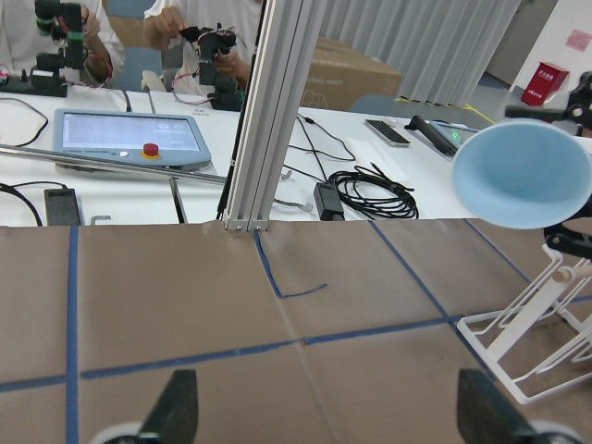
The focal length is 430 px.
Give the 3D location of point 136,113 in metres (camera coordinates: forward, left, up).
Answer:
(0.977, 0.369, 0.252)

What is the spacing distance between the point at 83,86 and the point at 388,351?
3.273ft

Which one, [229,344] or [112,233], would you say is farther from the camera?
[112,233]

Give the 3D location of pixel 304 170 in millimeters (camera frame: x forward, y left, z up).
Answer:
(1041, -16, 129)

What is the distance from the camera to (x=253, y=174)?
0.593 metres

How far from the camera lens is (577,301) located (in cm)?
76.0

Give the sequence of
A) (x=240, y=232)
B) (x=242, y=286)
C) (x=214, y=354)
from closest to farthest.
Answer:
(x=214, y=354), (x=242, y=286), (x=240, y=232)

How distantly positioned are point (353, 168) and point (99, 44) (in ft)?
2.870

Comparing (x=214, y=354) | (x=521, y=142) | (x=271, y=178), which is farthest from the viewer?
(x=271, y=178)

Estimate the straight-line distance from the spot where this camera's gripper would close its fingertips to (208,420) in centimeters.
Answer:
30.5

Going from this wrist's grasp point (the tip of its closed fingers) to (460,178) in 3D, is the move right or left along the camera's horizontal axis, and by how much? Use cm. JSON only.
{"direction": "right", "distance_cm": 12.9}

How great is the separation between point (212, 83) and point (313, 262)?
74.5 centimetres

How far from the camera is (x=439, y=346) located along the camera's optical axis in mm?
581

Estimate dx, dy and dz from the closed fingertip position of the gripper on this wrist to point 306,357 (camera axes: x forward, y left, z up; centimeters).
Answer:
(34.6, 0.3, -10.0)

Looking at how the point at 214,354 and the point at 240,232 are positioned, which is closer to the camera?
the point at 214,354

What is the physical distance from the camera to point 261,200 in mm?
628

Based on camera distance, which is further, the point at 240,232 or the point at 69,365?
the point at 240,232

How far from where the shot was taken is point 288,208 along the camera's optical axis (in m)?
0.888

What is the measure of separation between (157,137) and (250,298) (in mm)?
513

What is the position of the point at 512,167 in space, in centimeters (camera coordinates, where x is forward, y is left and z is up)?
(36.9, -18.5, 4.8)

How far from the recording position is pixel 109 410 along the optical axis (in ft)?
1.307

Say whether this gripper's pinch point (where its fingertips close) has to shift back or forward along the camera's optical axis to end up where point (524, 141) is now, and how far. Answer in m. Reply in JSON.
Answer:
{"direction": "forward", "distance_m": 0.196}

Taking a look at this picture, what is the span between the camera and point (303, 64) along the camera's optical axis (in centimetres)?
51.9

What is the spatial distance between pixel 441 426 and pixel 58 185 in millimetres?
693

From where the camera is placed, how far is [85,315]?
0.472 metres

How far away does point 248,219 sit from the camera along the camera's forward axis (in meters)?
0.643

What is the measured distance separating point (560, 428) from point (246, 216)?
0.490m
